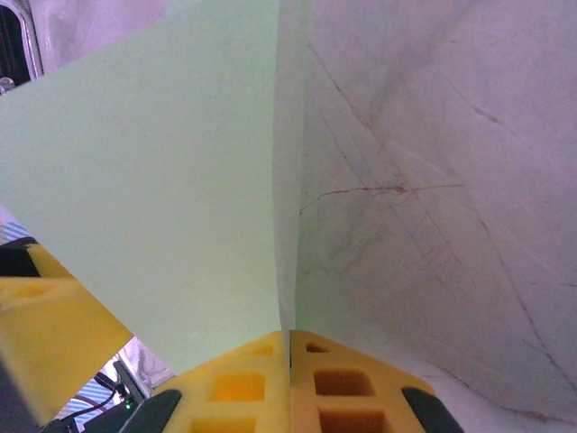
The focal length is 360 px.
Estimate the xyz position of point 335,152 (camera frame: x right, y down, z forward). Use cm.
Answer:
(1.3, -1.7, 9.2)

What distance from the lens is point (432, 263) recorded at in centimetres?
8.0

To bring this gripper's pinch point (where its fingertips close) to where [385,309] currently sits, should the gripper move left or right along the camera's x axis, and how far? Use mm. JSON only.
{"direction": "right", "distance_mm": 26}

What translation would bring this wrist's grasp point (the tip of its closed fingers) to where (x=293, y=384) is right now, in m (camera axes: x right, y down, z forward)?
(0.000, -0.005, -0.029)

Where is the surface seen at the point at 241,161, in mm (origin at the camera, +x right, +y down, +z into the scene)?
(-13, -17, 107)

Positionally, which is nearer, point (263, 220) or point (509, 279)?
point (509, 279)

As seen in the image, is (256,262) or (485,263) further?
(256,262)

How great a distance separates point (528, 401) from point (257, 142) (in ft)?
0.293

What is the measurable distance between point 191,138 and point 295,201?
1.49 inches

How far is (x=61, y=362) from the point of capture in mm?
97

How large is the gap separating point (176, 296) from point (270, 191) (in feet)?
0.187

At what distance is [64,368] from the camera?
98 millimetres

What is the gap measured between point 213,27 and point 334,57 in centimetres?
3.8

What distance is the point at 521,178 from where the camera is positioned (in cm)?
6.2

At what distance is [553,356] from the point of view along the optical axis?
6.6cm

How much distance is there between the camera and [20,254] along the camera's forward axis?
0.144 meters

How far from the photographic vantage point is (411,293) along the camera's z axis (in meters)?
0.087

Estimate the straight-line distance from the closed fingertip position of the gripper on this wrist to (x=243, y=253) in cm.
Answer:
3.7

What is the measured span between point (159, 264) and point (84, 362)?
1.53 inches

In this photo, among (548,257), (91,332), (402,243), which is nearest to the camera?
(548,257)

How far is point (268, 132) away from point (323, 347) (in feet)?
0.196

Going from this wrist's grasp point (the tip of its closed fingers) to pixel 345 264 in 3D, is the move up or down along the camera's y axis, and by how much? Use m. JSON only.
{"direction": "up", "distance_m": 0.022}

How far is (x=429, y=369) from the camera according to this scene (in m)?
0.089

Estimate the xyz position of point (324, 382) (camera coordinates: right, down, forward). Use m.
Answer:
(0.008, 0.033, 0.071)

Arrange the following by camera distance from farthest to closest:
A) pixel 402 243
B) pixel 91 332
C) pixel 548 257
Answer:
pixel 91 332
pixel 402 243
pixel 548 257

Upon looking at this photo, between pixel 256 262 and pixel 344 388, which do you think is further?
pixel 256 262

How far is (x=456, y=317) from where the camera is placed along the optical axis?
79mm
